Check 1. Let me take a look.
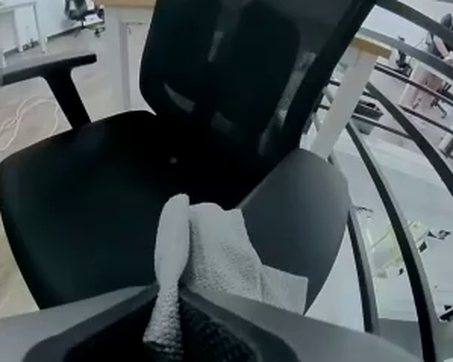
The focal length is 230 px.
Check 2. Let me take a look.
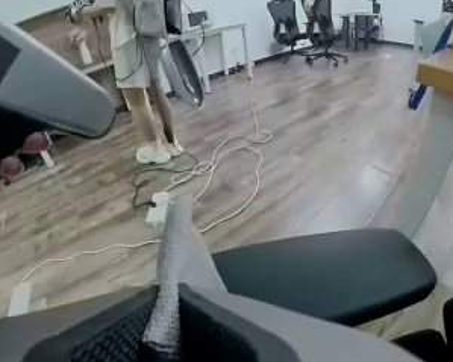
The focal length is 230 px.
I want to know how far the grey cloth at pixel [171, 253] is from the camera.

About 109 mm

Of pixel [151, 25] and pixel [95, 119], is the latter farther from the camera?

No

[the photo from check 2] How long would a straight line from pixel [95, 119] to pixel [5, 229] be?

About 1757 mm

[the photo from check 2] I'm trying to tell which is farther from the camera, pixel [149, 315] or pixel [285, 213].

Pixel [285, 213]

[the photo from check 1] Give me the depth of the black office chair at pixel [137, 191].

About 410 mm

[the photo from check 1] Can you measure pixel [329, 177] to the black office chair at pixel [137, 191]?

About 325 mm

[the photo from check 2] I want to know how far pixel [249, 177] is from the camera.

About 1326 mm

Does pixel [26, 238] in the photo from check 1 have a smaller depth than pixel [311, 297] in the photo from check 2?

No

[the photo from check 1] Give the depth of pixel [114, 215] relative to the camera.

About 362 mm

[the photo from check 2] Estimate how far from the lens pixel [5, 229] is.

About 1077 mm

